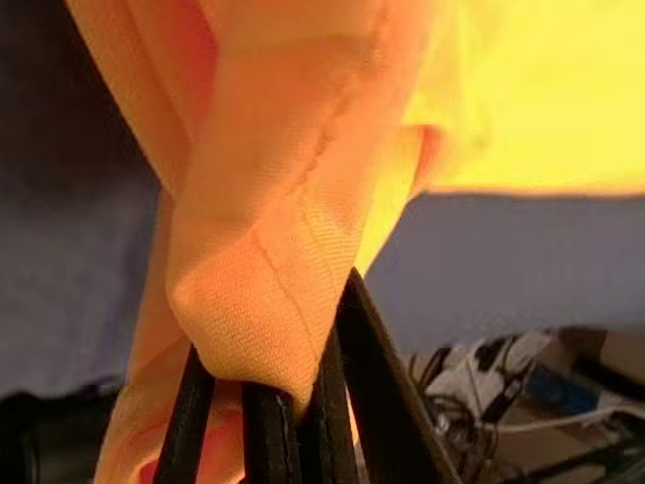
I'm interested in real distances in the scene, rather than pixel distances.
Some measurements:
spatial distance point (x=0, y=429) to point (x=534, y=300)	446 mm
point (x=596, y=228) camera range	355 mm
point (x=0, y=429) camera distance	591 mm
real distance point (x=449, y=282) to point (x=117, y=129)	186 mm
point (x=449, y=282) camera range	307 mm
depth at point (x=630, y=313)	463 mm
